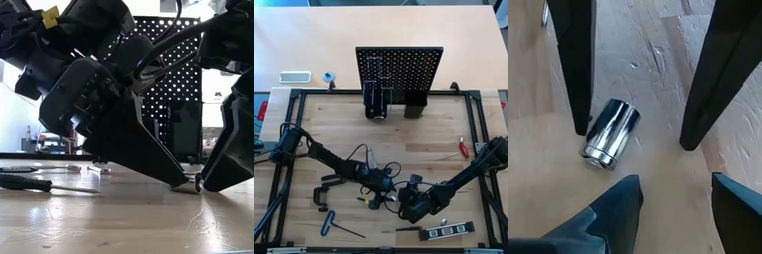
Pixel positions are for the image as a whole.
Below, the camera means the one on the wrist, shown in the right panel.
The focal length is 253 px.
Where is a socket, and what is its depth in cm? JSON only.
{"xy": [610, 134], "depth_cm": 10.3}
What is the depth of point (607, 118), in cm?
10.6
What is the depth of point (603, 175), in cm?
10.7
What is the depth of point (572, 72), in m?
0.086
